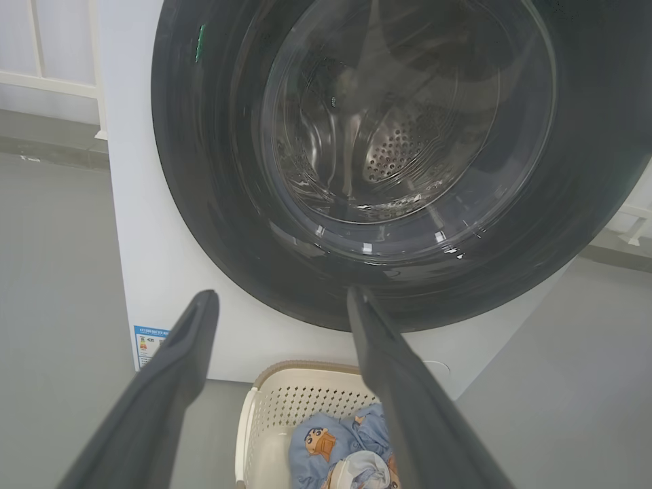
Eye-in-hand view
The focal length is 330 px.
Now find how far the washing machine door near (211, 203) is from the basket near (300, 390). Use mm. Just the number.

328

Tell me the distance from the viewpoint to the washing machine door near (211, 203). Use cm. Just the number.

34.8

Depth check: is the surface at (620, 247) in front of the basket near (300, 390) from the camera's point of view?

No

